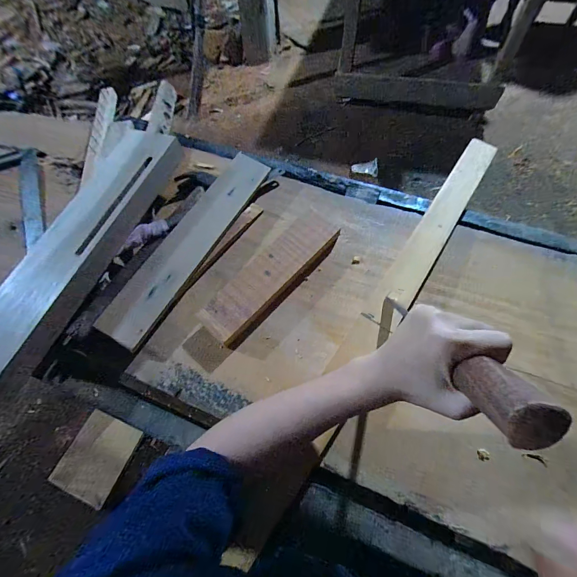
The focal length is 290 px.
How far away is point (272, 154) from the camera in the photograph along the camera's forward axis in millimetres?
1573

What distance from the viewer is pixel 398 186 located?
4.625 feet

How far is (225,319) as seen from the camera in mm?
400

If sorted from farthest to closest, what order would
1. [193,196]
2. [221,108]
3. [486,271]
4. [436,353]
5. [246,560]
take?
[221,108] > [193,196] > [486,271] > [246,560] > [436,353]

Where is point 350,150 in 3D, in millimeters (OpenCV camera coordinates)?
(388, -859, 1831)

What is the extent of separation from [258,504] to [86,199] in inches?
19.44

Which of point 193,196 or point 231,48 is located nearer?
point 193,196

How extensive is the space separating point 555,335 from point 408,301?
206 millimetres

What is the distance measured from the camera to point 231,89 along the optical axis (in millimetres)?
1846

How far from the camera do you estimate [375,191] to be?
54.8 cm

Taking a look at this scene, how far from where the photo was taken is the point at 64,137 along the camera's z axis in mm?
625

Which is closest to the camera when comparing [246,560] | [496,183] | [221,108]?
[246,560]

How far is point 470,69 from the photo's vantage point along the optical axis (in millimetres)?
1902

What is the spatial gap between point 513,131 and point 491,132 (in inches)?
4.99

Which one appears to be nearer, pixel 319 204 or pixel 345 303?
pixel 345 303

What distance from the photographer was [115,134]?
0.585 meters

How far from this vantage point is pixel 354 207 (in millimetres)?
514

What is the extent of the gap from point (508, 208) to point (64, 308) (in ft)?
5.703

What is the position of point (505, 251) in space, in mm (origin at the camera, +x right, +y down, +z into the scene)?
(341, -58, 461)

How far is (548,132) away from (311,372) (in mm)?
2226

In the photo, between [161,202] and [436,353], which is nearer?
[436,353]

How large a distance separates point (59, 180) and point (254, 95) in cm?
165.4

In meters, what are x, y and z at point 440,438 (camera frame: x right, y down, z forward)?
(0.179, 0.177, 0.346)
